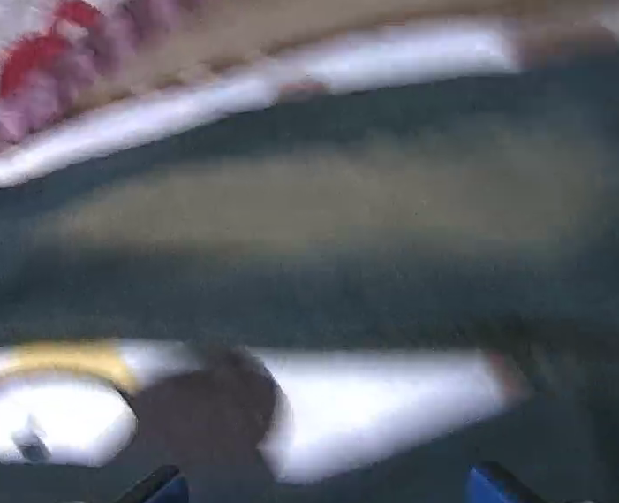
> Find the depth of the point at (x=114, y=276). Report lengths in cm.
34.4 centimeters.
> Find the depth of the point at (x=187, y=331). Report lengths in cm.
30.6 centimeters.
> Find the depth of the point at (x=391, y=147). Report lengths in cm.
33.8 centimeters.
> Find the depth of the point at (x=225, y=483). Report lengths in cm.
24.1 centimeters.
